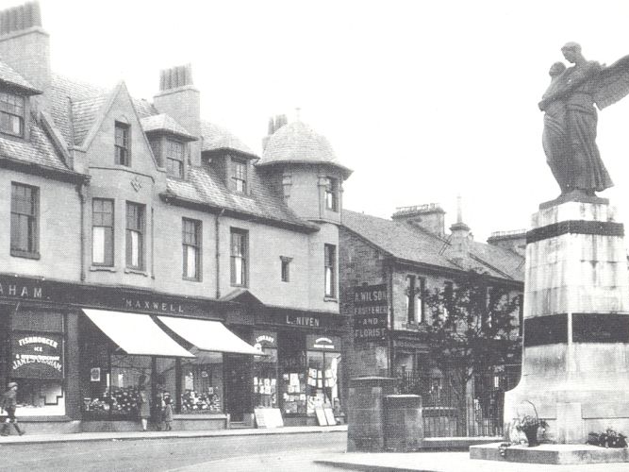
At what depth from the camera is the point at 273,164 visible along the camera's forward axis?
3477 cm

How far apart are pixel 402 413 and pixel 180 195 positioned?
12894 millimetres

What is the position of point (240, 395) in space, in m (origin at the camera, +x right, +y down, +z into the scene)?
(-2.16, 4.60, 31.57)

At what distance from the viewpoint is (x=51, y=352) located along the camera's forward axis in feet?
82.7

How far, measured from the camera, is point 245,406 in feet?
104

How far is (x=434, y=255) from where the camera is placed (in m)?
43.1

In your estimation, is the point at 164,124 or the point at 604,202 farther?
the point at 164,124

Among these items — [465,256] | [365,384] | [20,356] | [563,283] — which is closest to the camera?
[563,283]

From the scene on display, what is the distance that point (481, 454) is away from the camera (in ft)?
51.2

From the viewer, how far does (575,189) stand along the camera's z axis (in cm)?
1577

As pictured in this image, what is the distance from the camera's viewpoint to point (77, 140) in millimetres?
27052

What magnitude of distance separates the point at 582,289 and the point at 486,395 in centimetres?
787

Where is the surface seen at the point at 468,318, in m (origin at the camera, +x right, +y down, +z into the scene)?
(3.88, 2.09, 27.62)

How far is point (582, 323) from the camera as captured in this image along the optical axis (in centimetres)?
1522

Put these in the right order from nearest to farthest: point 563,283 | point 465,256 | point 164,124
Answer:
point 563,283 → point 164,124 → point 465,256

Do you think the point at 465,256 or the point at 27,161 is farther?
the point at 465,256

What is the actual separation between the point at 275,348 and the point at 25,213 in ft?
34.1

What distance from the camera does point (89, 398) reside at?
26275 millimetres

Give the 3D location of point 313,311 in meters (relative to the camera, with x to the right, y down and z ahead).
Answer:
(-0.03, 2.39, 34.35)

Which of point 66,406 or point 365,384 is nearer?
point 365,384

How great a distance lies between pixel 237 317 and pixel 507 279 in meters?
13.7

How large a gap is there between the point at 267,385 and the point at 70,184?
31.1 ft

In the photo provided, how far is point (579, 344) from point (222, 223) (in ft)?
57.2
